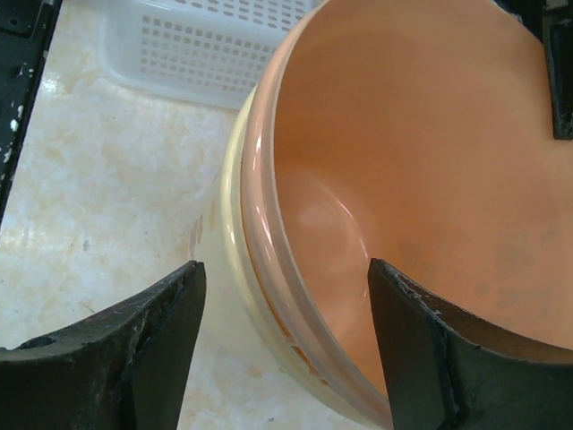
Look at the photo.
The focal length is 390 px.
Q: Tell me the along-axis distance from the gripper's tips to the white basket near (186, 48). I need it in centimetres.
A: 32.3 centimetres
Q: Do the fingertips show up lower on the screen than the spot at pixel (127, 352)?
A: No
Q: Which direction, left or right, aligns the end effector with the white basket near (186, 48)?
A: Left
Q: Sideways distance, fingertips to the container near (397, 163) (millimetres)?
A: Right: 85 millimetres
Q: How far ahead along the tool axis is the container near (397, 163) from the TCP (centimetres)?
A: 15.2 centimetres
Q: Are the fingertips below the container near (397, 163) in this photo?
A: Yes
